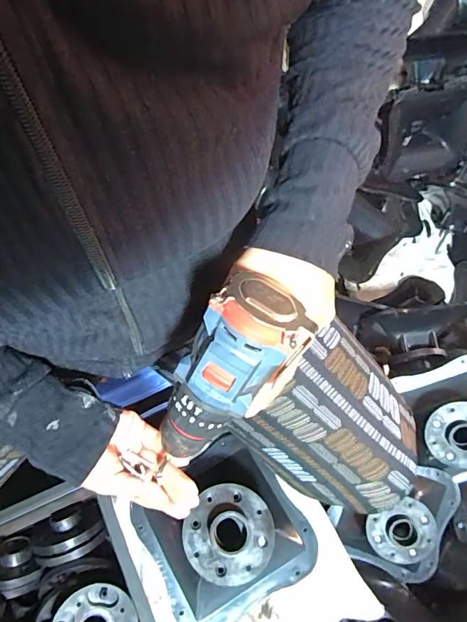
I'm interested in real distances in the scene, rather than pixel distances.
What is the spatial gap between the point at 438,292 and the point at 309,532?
646 mm

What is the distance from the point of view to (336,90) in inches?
11.91

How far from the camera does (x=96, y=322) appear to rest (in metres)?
0.302

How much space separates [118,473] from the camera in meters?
0.347

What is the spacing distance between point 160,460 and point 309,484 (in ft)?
0.611

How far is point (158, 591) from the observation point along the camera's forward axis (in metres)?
0.452

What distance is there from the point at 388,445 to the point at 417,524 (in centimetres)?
26.2

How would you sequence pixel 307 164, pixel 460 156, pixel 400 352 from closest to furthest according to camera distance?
pixel 307 164, pixel 400 352, pixel 460 156

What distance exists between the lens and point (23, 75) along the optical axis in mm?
153

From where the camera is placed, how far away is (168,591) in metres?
0.450

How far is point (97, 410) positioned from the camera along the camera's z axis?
344 millimetres

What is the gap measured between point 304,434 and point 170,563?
22.0cm

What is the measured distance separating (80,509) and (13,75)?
53.8 centimetres

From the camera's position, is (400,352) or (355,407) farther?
(400,352)

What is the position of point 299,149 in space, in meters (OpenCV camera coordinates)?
(0.044, -0.110, 0.297)

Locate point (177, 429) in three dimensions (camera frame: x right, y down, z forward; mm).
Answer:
(-41, 87, 295)

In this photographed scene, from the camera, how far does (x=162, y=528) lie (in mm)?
476

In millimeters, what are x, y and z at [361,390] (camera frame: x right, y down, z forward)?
(137, 87, 451)

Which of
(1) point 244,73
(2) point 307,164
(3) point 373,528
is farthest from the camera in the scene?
(3) point 373,528

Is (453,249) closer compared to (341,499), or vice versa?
(341,499)

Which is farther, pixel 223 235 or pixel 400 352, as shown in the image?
pixel 400 352

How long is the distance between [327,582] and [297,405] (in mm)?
229

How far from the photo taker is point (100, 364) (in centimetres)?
36.4
